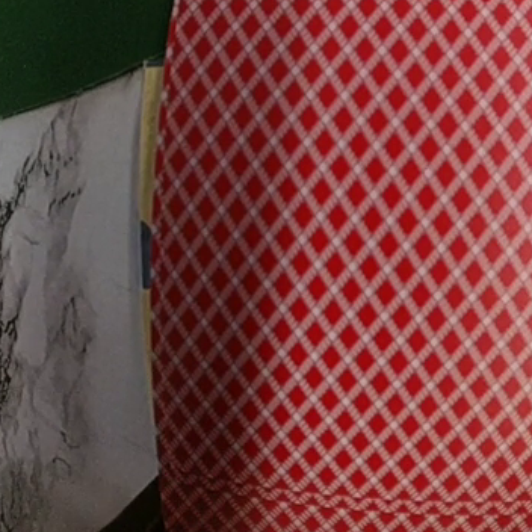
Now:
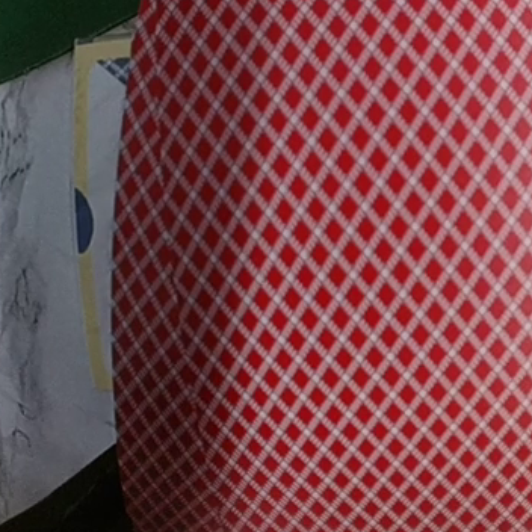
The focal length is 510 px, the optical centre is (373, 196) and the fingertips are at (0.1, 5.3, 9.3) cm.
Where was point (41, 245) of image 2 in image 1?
[92, 274]
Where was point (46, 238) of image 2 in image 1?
[98, 266]
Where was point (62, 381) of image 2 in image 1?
[110, 412]
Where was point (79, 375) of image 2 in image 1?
[128, 407]
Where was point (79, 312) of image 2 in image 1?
[131, 344]
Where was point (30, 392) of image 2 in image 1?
[74, 421]
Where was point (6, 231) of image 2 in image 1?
[54, 257]
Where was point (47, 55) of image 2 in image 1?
[102, 76]
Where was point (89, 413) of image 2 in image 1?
[138, 445]
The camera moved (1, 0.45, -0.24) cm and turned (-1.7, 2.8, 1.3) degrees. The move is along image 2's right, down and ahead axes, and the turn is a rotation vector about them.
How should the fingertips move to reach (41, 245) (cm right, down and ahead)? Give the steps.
Same point in image 1: (92, 274)
Lens distortion: too large to triangulate
Estimated depth ≈ 10.1 cm
Right of the camera ≈ -7.7 cm
Down from the camera ≈ 1.1 cm
Offset = (right, down, depth) - fingertips = (-7.7, 1.1, 10.1) - (0.1, 5.3, 9.3) = (-7.8, -4.2, 0.8) cm
Would closing now pinch that exact spot? no
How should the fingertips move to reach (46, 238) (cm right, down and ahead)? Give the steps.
Same point in image 1: (98, 266)
Lens distortion: too large to triangulate
Estimated depth ≈ 10.1 cm
Right of the camera ≈ -7.6 cm
Down from the camera ≈ 1.0 cm
Offset = (right, down, depth) - fingertips = (-7.6, 1.0, 10.1) - (0.1, 5.3, 9.3) = (-7.7, -4.3, 0.8) cm
Would closing now pinch that exact spot? no
